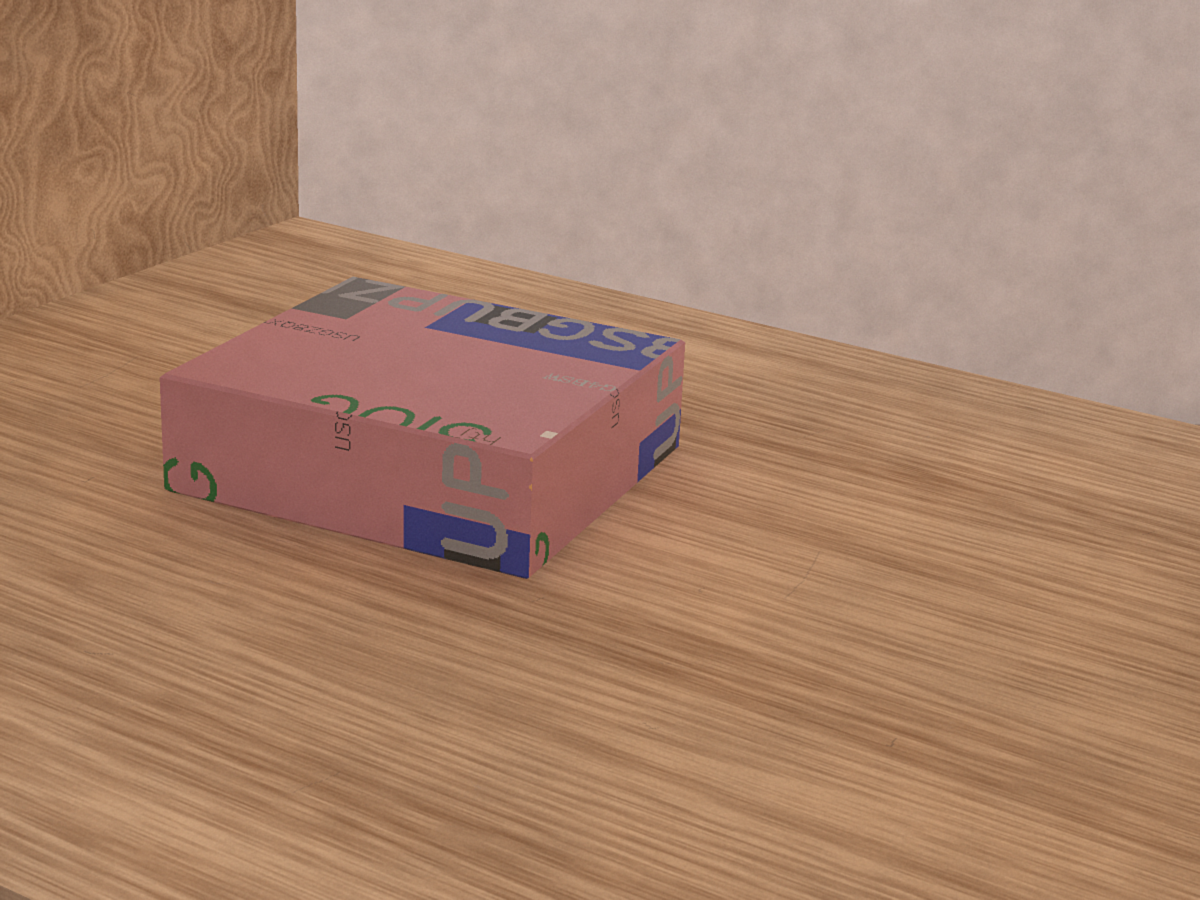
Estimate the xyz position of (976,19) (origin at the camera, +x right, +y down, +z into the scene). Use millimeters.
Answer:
(559, -639, 3071)

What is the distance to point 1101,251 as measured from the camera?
10.510ft

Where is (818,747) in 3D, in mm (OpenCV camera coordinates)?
(38, 51, 357)

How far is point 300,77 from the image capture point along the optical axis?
10.271ft

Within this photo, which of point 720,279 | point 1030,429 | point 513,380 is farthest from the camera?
point 720,279

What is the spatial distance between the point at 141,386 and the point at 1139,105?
2818 mm

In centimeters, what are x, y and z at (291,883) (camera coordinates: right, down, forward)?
(-4.7, 6.6, 31.3)

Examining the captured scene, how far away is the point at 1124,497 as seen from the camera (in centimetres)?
46.3

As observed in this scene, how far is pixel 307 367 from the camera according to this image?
0.440 metres

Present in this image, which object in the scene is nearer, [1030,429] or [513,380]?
[513,380]

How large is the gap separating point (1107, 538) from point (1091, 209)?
9.311 feet

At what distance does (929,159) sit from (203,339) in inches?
107.24

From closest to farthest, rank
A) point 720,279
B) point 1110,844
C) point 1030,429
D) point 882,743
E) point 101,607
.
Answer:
point 1110,844 → point 882,743 → point 101,607 → point 1030,429 → point 720,279

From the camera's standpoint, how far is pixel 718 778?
346 mm

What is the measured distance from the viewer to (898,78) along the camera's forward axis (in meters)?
3.108

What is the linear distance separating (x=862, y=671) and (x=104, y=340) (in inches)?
9.33

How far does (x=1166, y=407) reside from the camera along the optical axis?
3300 mm

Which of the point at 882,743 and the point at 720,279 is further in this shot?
the point at 720,279

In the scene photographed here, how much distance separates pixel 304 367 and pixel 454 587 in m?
0.065

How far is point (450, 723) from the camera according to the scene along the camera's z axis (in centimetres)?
35.9

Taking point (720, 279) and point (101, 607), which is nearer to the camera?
point (101, 607)

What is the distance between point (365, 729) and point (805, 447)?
16.1 cm

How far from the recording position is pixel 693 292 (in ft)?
10.651
